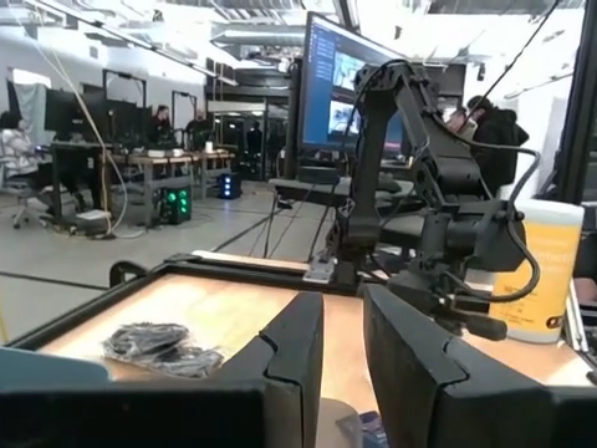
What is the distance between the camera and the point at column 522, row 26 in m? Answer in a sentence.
I'd estimate 4.64 m.
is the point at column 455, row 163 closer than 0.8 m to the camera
Yes.
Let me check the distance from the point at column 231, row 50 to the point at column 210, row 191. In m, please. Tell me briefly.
2.07 m
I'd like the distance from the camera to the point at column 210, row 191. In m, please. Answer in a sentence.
I'd estimate 6.09 m.
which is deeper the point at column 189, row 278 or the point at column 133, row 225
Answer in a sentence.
The point at column 133, row 225 is deeper.
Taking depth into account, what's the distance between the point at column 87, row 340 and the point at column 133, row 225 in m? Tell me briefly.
Best guess: 4.45 m.
